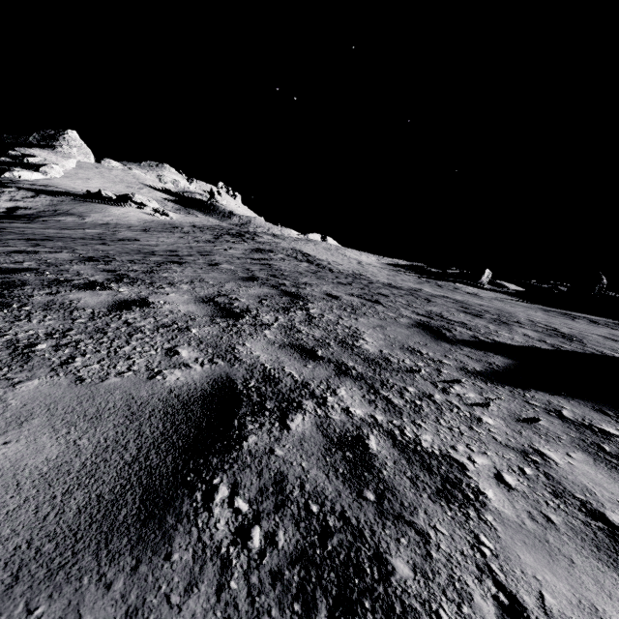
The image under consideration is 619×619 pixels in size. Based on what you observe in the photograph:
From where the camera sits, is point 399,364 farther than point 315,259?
No

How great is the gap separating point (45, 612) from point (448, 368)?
3.16 metres

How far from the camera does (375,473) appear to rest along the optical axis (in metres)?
1.40

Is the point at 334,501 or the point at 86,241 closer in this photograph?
the point at 334,501

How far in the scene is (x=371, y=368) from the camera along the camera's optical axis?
107 inches

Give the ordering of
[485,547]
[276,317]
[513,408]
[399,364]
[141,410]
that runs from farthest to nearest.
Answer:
[276,317]
[399,364]
[513,408]
[141,410]
[485,547]

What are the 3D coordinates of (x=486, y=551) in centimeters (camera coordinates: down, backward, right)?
(86, -110, 63)

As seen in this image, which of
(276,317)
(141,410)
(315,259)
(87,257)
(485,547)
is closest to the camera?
(485,547)

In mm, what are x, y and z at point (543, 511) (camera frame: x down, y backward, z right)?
(886, -1360, 1027)

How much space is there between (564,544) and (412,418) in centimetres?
87

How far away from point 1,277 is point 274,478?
4.14 meters

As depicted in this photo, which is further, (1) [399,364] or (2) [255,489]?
(1) [399,364]

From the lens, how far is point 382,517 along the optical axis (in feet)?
3.82

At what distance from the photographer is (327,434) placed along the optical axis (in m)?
1.63

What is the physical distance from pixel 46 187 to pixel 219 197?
39525 mm

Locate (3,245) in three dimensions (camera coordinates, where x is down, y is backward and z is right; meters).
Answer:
(-1.29, -6.22, -6.15)

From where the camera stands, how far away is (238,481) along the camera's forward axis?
1.21 m

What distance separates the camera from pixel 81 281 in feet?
12.9

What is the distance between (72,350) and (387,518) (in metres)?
2.11

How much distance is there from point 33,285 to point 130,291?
3.00 feet

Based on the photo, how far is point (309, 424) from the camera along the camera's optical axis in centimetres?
169

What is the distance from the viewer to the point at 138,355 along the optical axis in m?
2.14

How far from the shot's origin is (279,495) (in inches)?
46.3
